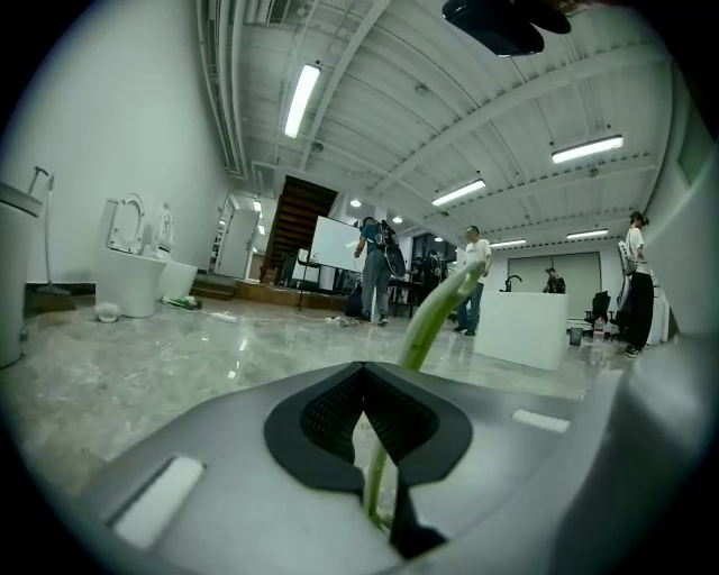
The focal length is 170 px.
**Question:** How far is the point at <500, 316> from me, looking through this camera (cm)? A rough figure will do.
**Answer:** Approx. 117 cm.

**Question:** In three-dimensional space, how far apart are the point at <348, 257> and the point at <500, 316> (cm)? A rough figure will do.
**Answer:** Approx. 250 cm.

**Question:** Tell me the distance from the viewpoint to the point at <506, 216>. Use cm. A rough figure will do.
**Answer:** Approx. 336 cm.

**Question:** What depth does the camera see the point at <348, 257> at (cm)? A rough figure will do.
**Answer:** Approx. 310 cm.

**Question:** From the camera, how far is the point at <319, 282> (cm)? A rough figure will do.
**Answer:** Approx. 400 cm.

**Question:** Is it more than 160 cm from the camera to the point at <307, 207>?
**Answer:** Yes.

